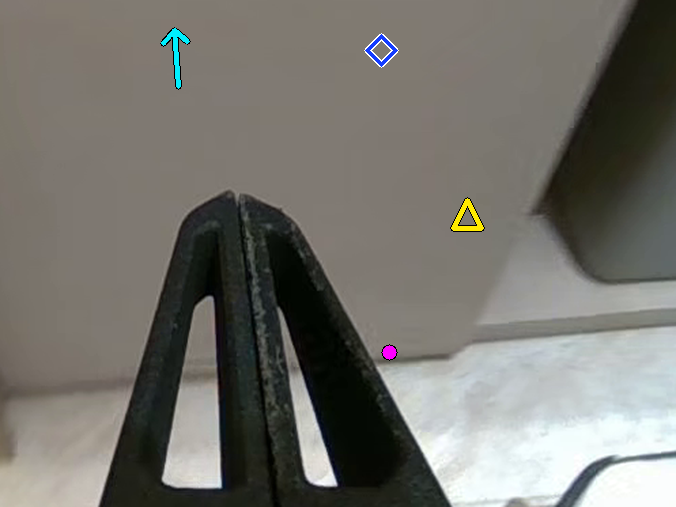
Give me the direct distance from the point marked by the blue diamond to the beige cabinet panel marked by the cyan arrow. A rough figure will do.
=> 104 millimeters
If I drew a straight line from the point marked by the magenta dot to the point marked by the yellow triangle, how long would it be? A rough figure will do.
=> 207 millimeters
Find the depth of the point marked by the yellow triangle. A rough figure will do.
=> 588 millimeters
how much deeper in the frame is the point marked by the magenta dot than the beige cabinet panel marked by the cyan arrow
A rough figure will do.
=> 355 millimeters
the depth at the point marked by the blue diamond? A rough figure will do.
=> 449 millimeters
